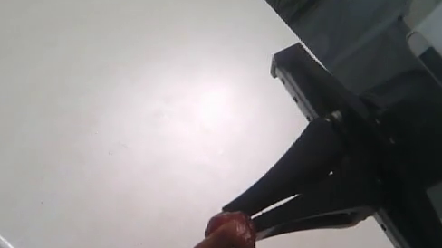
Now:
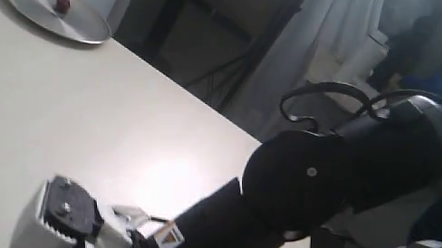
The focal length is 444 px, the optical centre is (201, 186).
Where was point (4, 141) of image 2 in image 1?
[131, 116]
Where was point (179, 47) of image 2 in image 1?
out of view
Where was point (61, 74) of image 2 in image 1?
[179, 17]
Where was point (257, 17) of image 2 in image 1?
out of view
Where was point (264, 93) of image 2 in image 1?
[340, 21]
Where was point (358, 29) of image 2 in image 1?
out of view
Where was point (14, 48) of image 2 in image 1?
out of view
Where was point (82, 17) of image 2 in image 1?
out of view
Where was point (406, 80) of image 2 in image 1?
out of view
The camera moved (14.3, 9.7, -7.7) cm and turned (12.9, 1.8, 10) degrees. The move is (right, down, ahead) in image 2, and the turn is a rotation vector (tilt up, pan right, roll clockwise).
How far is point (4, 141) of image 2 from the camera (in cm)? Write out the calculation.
In image 1: (131, 116)
Lens distortion: small
Corrected for the turn = (131, 116) rotated by (-12.9, -1.8, -10) degrees = (115, 230)
Disparity in x = 115 - 4 = 111 px
Pixels from centre = 115 - 201 = -86 px
Depth = (focal length * move right - pixels from centre * move ahead) / disparity = (444 * 14.3 - (-86) * (-7.7)) / 111 = (6349.2 - 662.2) / 111 = 5687 / 111 = 51.2 cm
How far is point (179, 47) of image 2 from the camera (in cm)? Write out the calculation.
In image 1: out of view, so can't triangulate
Depth by eye ~ 277.1 cm
